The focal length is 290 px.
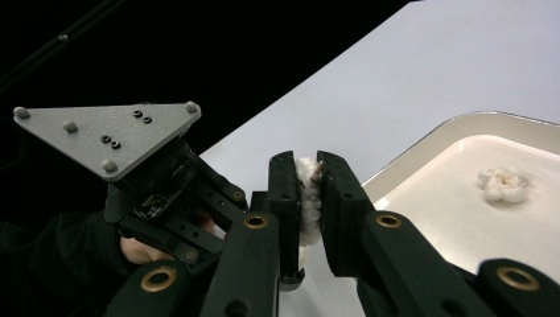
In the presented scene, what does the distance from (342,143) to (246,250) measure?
0.887 feet

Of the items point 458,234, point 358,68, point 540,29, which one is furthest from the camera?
point 358,68

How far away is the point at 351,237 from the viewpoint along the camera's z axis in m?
0.08

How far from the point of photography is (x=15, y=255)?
1.155 feet

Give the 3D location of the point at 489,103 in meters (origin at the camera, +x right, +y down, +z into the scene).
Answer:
(0.177, -0.046, 0.241)

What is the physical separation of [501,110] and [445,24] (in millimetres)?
229

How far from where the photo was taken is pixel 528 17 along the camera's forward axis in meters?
0.30

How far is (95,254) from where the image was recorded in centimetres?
25.0

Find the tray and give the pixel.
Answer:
[423,152]

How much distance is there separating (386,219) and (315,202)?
3.0cm

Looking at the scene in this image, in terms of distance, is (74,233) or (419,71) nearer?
(74,233)

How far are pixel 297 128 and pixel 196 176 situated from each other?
9.16 inches

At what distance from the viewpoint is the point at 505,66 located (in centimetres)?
26.4

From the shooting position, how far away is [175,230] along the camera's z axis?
174mm

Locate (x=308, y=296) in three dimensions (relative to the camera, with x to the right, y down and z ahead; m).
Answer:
(0.020, 0.096, 0.199)

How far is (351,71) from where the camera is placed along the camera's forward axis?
447 millimetres

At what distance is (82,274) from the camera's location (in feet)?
0.89

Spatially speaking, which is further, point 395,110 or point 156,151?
point 395,110
